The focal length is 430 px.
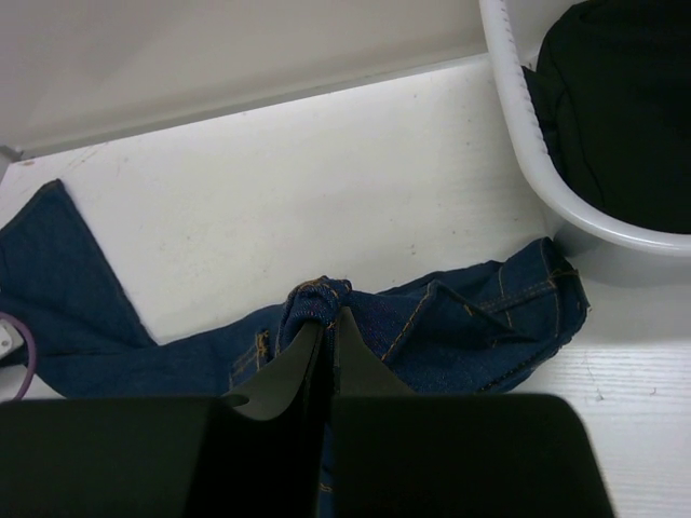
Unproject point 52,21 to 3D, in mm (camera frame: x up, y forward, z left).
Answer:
(307, 532, 374)

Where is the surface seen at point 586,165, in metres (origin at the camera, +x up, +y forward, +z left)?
(0.074, 0.322, -0.183)

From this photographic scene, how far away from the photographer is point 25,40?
0.565m

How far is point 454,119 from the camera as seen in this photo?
49.0 centimetres

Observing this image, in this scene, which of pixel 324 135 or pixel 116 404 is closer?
pixel 116 404

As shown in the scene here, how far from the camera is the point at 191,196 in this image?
1.920 feet

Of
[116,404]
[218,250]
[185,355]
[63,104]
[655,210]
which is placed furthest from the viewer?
[63,104]

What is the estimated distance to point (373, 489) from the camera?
29mm

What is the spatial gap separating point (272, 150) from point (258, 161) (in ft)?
0.078

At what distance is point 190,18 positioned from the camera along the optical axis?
51.7 cm

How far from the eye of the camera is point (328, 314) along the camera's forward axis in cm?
13.2

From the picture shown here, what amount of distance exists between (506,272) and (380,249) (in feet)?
0.453

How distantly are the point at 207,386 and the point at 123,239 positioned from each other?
0.953 ft

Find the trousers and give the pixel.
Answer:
(464, 335)

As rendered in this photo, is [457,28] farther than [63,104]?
No

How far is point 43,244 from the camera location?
0.646m

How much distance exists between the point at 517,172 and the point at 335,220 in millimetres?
203

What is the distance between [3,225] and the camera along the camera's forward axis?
71.7cm
